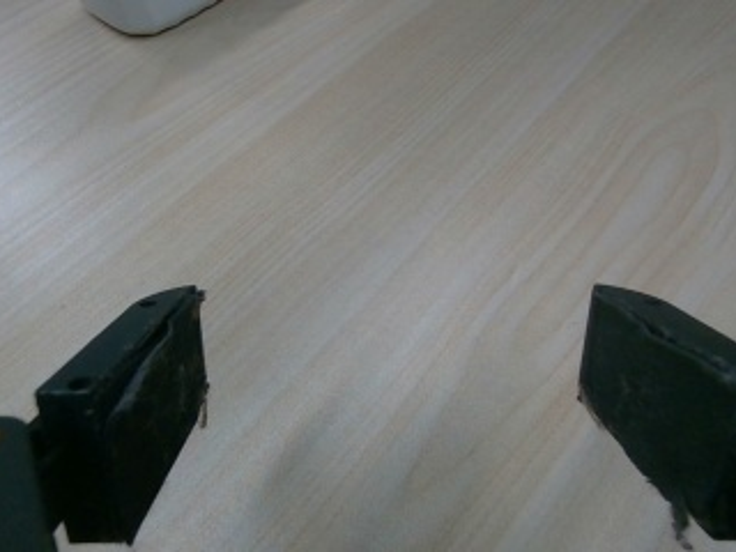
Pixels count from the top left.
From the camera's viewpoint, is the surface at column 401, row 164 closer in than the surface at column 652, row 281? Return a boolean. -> false
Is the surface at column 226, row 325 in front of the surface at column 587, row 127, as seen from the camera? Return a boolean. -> true
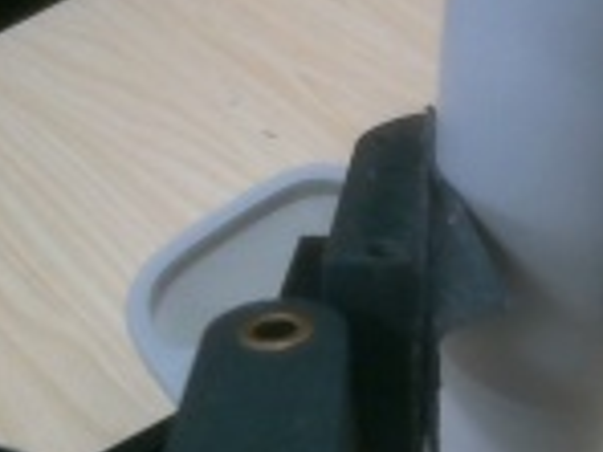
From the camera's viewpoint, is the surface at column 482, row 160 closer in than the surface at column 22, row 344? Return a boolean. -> true
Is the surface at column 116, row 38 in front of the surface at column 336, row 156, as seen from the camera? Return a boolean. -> false
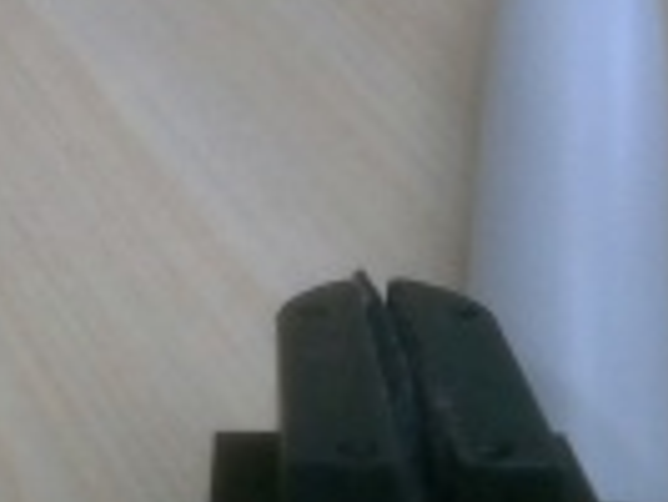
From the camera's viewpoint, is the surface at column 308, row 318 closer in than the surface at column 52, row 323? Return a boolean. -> true
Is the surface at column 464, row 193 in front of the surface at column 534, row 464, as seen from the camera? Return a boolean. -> false
